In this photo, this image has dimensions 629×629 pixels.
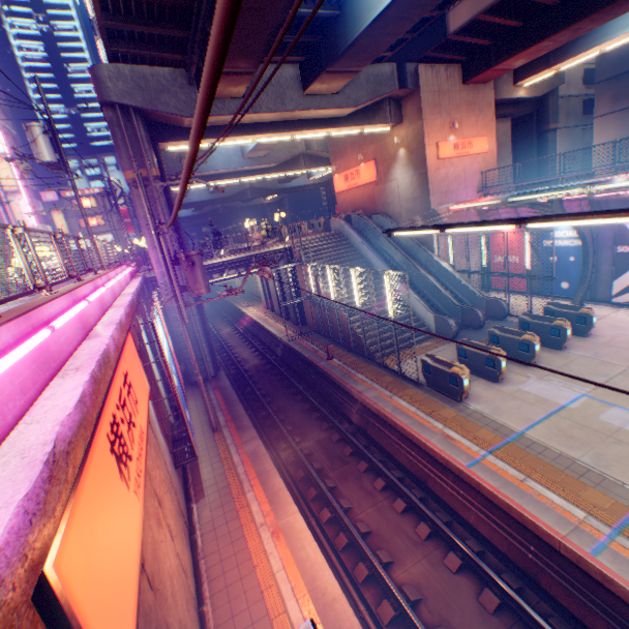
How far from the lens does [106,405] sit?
4162mm

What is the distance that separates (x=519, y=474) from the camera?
29.5 ft

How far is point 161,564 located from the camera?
5230 millimetres

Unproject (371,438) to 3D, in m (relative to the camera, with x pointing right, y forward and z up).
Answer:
(2.31, 13.47, -4.97)

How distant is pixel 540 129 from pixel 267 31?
26070mm

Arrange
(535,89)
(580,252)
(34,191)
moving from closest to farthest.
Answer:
1. (580,252)
2. (535,89)
3. (34,191)

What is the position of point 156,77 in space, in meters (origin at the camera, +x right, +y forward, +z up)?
(-7.06, 14.54, 10.63)

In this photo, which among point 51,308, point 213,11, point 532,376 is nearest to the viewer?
point 51,308

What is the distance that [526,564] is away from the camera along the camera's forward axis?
793 centimetres

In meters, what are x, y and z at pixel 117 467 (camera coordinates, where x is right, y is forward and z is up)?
(-2.31, 3.89, -1.78)

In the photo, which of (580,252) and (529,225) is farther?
(580,252)

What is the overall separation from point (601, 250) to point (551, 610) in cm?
1766

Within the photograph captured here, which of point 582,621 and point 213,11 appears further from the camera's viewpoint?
point 213,11

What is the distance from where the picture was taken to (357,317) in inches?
734

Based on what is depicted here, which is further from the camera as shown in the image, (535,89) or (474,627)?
(535,89)

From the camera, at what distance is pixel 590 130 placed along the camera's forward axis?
3819 centimetres

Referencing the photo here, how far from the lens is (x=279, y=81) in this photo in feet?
55.0

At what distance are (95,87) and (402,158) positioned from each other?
1789 centimetres

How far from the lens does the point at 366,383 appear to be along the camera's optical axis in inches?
593

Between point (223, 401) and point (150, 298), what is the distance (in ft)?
29.1

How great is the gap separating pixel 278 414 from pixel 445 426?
773cm

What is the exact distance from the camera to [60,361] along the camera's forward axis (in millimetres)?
4449

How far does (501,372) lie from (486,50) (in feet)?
62.4
